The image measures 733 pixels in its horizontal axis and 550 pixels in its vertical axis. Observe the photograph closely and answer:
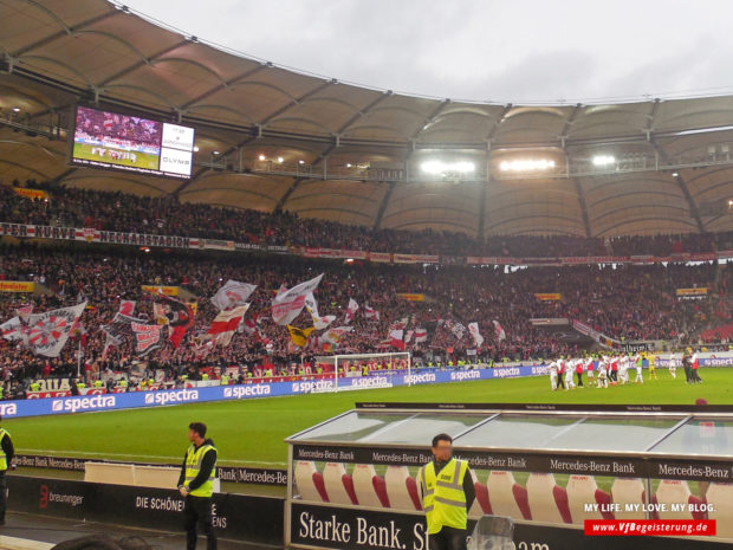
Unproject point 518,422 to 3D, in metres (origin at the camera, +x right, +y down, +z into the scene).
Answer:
(1.99, 1.94, 8.54)

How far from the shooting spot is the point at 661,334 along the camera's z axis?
5597 cm

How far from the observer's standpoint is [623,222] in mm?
62156

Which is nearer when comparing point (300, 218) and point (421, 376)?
point (421, 376)

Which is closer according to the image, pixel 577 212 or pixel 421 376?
pixel 421 376

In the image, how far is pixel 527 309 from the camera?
60.7 meters

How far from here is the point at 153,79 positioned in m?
36.5

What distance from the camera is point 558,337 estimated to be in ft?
193

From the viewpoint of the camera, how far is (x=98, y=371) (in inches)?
1308

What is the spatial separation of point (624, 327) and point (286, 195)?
31827 millimetres

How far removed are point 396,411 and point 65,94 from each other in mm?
33479

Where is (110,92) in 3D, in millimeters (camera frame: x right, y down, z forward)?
(-14591, -10379, 37094)

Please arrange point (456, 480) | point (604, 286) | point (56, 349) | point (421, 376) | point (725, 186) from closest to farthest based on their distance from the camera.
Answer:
point (456, 480) < point (56, 349) < point (421, 376) < point (725, 186) < point (604, 286)

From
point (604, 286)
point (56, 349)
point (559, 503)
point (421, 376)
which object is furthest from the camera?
point (604, 286)

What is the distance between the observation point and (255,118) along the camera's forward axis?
42.2 m

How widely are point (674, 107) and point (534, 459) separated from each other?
1625 inches

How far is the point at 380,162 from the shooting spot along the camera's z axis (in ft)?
166

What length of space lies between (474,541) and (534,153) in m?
47.7

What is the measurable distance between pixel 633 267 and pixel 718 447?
63083mm

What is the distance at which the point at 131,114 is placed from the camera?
35.2m

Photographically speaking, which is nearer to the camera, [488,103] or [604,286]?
[488,103]

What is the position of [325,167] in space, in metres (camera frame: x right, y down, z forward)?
(-3.01, -7.94, 48.00)

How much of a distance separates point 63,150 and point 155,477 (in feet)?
120
